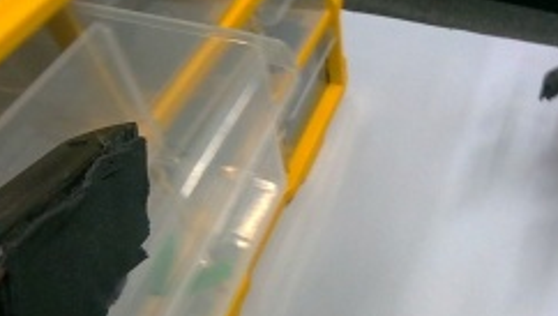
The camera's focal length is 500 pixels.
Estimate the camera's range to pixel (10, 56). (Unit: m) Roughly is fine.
0.19m
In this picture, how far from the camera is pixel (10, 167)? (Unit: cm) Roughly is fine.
17cm
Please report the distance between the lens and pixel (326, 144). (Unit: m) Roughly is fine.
0.51m
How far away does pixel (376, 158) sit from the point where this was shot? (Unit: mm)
491mm
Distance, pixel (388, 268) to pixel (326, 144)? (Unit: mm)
147mm
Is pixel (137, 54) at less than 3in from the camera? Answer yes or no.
no
